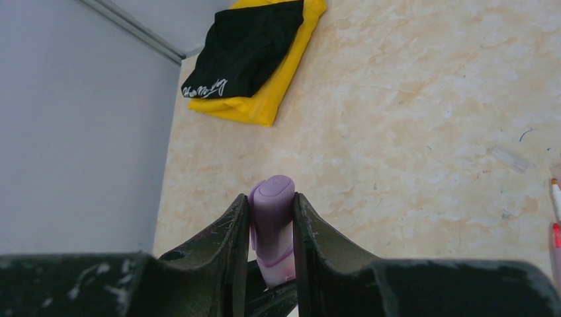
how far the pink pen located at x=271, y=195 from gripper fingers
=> 17 mm.
